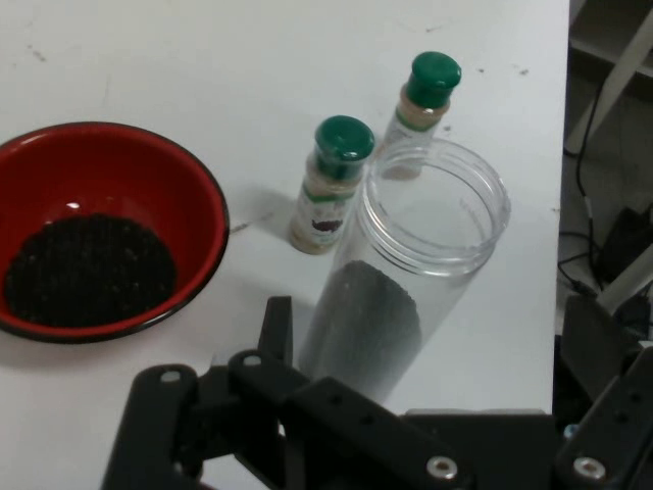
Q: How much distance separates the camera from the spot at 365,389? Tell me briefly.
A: The camera is 13.4 in from the spot at 365,389.
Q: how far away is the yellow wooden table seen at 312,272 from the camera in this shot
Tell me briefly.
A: I don't see the yellow wooden table anywhere in the frame.
